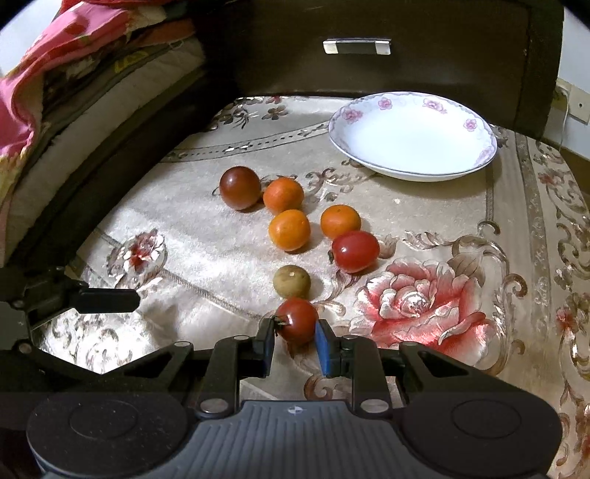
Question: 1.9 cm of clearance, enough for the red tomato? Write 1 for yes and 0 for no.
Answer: 0

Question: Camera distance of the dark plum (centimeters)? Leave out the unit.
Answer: 23.5

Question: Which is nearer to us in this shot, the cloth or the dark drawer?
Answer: cloth

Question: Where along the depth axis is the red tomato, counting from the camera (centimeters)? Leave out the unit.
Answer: 18.0

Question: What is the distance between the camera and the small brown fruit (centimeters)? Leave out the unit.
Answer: 17.9

